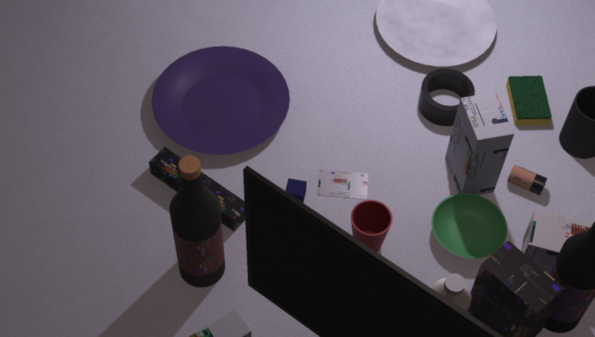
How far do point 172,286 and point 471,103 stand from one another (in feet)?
1.876

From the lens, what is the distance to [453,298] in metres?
1.429

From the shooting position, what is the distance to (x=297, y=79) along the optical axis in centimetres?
182.1

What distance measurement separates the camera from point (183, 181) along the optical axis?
1361mm

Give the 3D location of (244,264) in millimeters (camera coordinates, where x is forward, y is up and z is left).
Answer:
(1599, -158, 88)

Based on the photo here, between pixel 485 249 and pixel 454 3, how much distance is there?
562 millimetres

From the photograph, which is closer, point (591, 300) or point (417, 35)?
point (591, 300)

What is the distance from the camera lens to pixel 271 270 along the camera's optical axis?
1372mm

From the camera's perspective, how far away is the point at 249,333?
1.496m

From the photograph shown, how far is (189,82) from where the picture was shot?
1.803 metres

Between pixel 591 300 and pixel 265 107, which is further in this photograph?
pixel 265 107

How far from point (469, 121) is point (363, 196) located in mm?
237

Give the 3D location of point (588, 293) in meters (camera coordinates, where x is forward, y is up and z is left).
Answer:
(1.426, -0.184, -0.429)

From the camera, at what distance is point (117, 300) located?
1.557 meters

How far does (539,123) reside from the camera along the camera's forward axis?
176.7cm

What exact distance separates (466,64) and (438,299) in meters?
0.832

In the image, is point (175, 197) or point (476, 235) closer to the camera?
point (175, 197)
